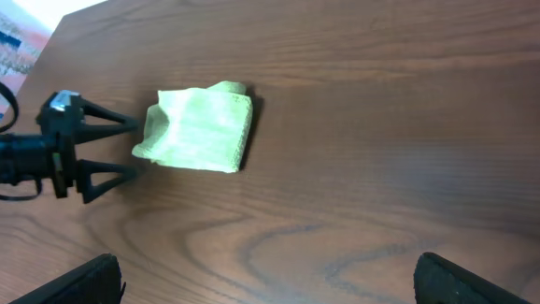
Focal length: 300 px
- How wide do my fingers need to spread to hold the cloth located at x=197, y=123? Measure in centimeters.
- Maybe 10.7 centimeters.
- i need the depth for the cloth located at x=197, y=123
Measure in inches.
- About 16.0 inches.
